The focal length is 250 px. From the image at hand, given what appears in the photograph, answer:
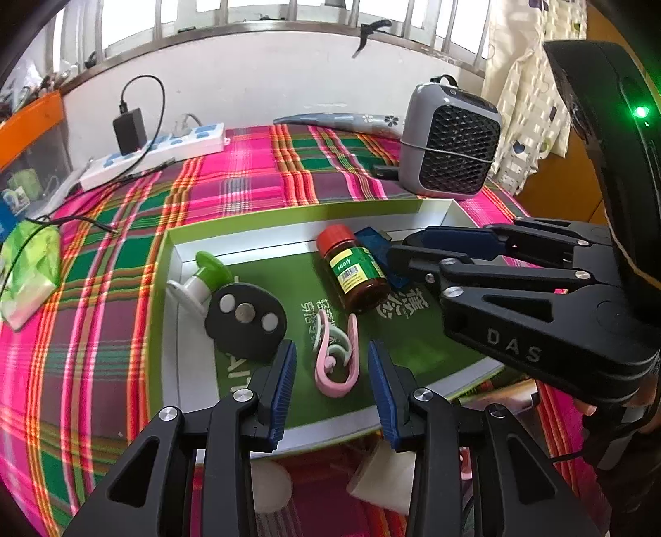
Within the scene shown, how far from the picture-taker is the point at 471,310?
73 mm

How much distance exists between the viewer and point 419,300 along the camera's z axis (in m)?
0.17

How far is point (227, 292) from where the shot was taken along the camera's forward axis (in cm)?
13.3

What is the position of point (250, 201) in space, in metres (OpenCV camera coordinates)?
(-0.077, -0.077, 0.228)

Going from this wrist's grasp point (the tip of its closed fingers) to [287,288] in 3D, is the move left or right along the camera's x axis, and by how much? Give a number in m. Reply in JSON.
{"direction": "left", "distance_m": 0.028}

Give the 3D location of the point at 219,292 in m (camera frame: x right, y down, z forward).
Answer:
(-0.062, 0.006, 0.133)

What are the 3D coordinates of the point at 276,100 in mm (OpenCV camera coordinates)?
(-116, -389, 439)

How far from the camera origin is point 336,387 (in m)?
0.11

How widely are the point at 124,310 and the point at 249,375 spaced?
113 mm

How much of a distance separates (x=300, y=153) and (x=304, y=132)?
91mm

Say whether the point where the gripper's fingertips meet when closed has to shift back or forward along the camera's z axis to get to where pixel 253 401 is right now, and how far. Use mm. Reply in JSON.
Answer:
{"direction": "back", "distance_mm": 57}

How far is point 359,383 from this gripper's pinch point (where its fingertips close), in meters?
0.03

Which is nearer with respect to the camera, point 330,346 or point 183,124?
point 330,346

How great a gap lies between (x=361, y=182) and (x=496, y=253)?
17.5 centimetres

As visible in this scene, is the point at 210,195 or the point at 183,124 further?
the point at 183,124

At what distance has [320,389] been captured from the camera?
0.397ft

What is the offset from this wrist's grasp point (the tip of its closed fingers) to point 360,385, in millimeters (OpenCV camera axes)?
(17, 23, 3)

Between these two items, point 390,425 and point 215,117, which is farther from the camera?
point 215,117

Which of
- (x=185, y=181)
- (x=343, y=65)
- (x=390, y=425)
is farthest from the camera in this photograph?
(x=343, y=65)

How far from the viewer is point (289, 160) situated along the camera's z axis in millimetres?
294

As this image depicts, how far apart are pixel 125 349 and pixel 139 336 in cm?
1.5

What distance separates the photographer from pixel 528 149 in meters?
0.59

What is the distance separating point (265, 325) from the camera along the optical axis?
13.4 centimetres

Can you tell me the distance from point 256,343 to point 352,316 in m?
0.06

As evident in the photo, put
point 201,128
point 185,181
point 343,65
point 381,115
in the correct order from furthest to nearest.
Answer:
point 343,65 > point 381,115 > point 201,128 > point 185,181

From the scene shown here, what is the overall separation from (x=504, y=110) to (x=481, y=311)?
2.096 ft

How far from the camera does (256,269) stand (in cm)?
17.6
